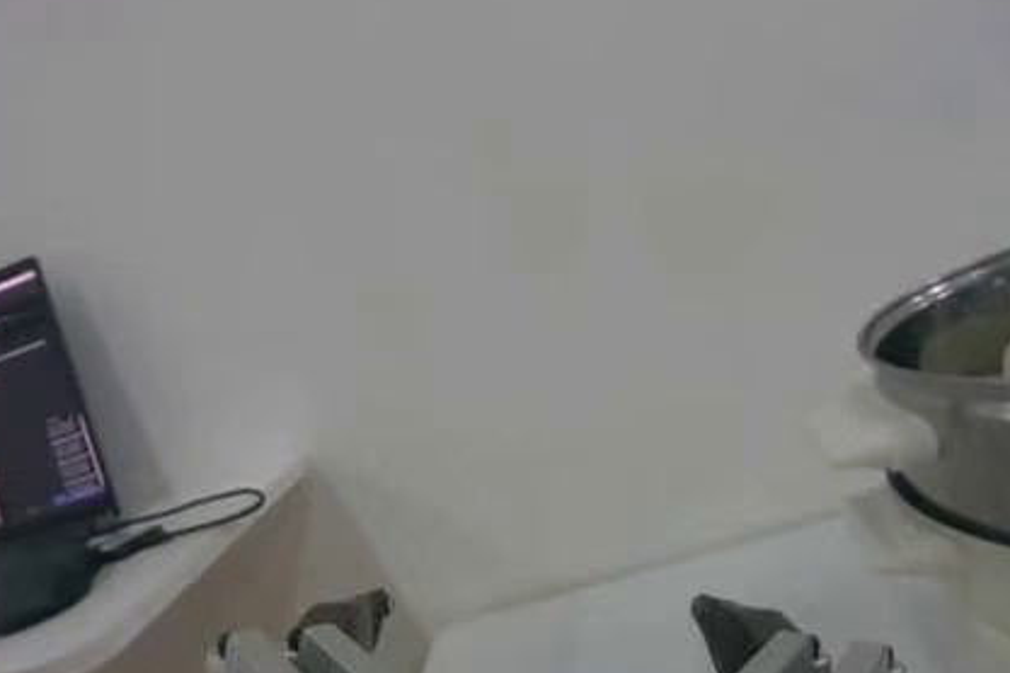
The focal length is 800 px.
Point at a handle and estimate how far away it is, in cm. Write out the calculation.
Pixel: (875, 434)
Endpoints: (810, 426), (928, 426)
Apparent size = 928 - 810 = 118 px
Actual size: about 5.5 cm
Distance = focal length * actual size / apparent size = 800 * 5.5 / 118 = 37.3 cm
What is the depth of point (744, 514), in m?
0.714
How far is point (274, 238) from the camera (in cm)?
70.4
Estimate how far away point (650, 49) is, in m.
0.635
